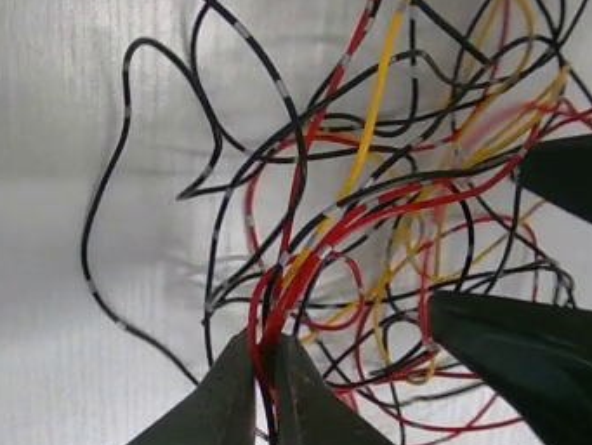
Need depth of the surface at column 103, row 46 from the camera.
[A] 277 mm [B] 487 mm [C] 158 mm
C
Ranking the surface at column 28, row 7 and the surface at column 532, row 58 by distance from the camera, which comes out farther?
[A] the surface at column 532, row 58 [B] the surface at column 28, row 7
A
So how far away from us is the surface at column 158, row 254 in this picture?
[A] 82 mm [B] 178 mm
B
